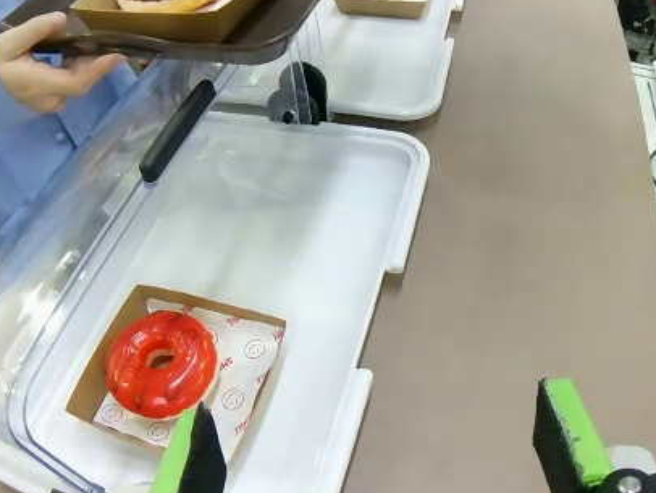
Is the surface at (634,338) less than 8.5 inches from the camera? Format: JSON
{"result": false}
Can you tell how far the surface at (648,222) is from the camera (inches)? Format: JSON
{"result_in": 21.5}
Distance, the surface at (407,176) to the surface at (527,73) (inches)? Format: JSON
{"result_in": 11.2}
Give me the range from the camera to the surface at (336,382). I need it in inches. Format: JSON
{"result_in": 17.9}
From where this photo was taken, how far away is the surface at (302,236) (inches)? Format: JSON
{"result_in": 21.8}
